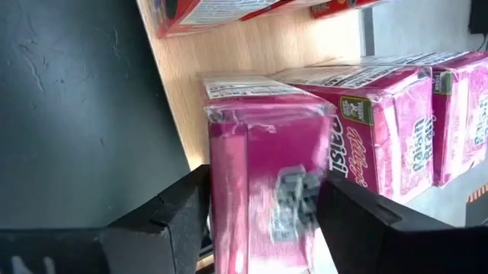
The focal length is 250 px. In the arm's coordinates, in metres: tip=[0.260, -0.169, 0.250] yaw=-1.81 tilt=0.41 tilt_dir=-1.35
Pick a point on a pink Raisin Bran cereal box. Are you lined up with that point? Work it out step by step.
Pink Raisin Bran cereal box: at (270, 120)
Where the gripper would land: (266, 179)
Gap right in the image ≈ -0.010 m
Gap up in the image ≈ 0.027 m
Image right, in the arm's axes = (cos(yaw), sin(yaw)) = (cos(-1.81), sin(-1.81)) = (-0.237, -0.972)
Image up, in the arm's axes = (-sin(yaw), cos(yaw)) = (0.972, -0.237)
Move = gap right * image right + gap up * image up = -0.010 * (-0.237, -0.972) + 0.027 * (0.972, -0.237) = (0.029, 0.003) m
Target = tip + move = (0.260, -0.169) + (0.029, 0.003) = (0.289, -0.166) m
Length of the move = sqrt(0.029^2 + 0.003^2) = 0.029 m
Lined up (within 0.02 m)? 0.029 >= 0.02, so no
